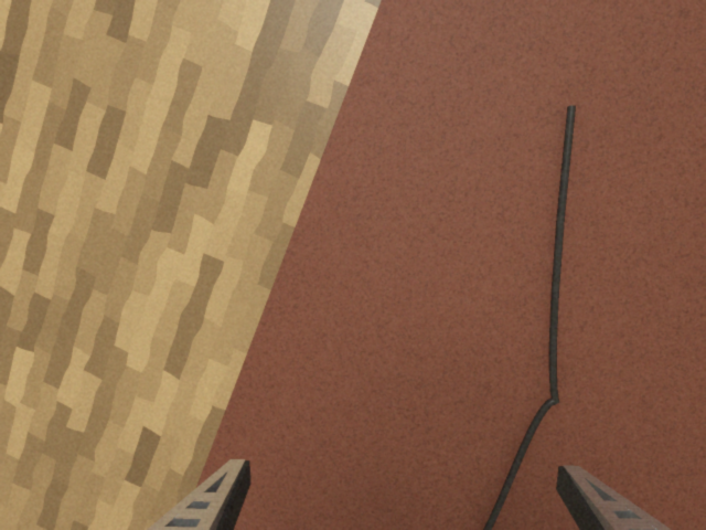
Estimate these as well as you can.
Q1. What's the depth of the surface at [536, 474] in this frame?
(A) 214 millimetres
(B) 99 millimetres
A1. (A)

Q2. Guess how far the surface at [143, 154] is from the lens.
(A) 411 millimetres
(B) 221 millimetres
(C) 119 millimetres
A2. (B)

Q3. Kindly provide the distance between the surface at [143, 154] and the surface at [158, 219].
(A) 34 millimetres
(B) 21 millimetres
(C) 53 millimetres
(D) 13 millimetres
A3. (A)

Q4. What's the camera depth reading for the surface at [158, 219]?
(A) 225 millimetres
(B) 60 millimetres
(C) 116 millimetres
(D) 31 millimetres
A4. (A)

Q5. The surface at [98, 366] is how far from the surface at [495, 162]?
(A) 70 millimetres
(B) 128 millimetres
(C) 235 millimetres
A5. (C)

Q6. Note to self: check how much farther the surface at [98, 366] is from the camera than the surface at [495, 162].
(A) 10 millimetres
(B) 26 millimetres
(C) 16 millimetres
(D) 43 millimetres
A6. (D)

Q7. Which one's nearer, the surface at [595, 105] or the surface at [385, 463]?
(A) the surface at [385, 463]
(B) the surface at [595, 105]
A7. (B)

